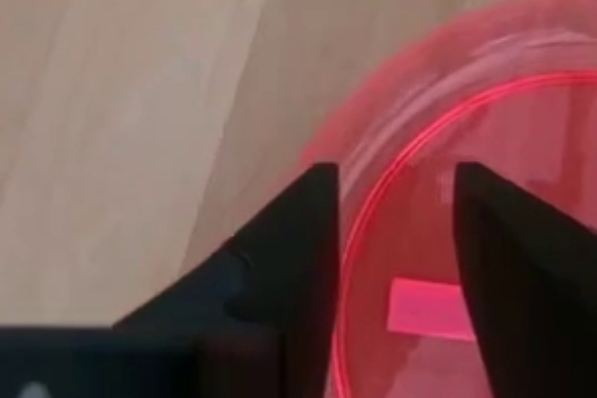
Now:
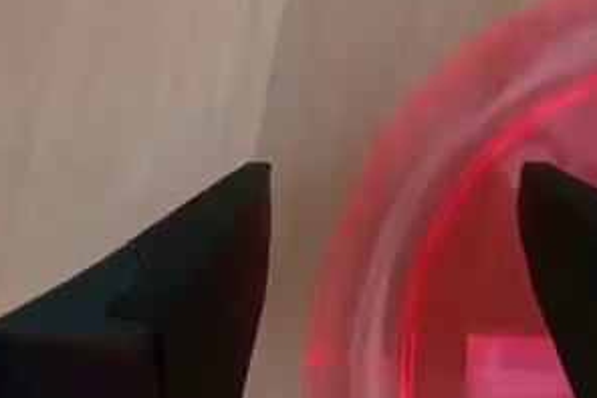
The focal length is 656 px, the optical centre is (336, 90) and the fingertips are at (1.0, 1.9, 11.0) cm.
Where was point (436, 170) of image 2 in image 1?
[380, 143]
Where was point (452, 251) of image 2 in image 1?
[387, 212]
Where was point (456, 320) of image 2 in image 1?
[386, 266]
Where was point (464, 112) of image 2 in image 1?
[407, 97]
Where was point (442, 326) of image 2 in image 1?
[373, 274]
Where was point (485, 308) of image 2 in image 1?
[408, 258]
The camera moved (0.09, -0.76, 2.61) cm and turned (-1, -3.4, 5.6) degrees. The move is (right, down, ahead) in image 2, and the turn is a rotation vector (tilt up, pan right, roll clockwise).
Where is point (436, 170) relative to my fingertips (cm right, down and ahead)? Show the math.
Match in image 1: (380, 143)
Lens distortion: small
With the camera's turn undone = (380, 143) rotated by (1, 3.4, -5.6) degrees = (424, 125)
Parallax in y = 125 - 170 = -45 px
Pixels from centre = 125 - 90 = 35 px
Depth = (focal length × move down - pixels from centre × move ahead) / parallax = (656 × (-0.76) - 35 × 2.61) / (-45) = (-498.56 - 91.35) / (-45) = -589.91 / (-45) = 13.1 cm
Right of the camera = (x - centre x) × depth / focal length = (436 - 336) × 13.1 / 656 = 2.0 cm
Down from the camera = (y - centre y) × depth / focal length = (170 - 90) × 13.1 / 656 = 1.6 cm
From the fingertips = (right, down, depth) - fingertips = (2.0, 1.6, 13.1) - (1.0, 1.9, 11.0) = (1.0, -0.3, 2.1) cm
Is that point where the fingertips would close? no
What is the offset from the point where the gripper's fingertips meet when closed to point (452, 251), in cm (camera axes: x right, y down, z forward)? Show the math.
Match in image 1: (387, 212)
Lens distortion: small
With the camera's turn undone = (387, 212) rotated by (1, 3.4, -5.6) degrees = (437, 194)
Parallax in y = 194 - 251 = -57 px
Pixels from centre = 194 - 90 = 104 px
Depth = (focal length × move down - pixels from centre × move ahead) / parallax = (656 × (-0.76) - 104 × 2.61) / (-57) = (-498.56 - 271.44) / (-57) = -770 / (-57) = 13.5 cm
Right of the camera = (x - centre x) × depth / focal length = (452 - 336) × 13.5 / 656 = 2.4 cm
Down from the camera = (y - centre y) × depth / focal length = (251 - 90) × 13.5 / 656 = 3.3 cm
From the fingertips = (right, down, depth) - fingertips = (2.4, 3.3, 13.5) - (1.0, 1.9, 11.0) = (1.4, 1.4, 2.5) cm
Is that point where the fingertips would close? no
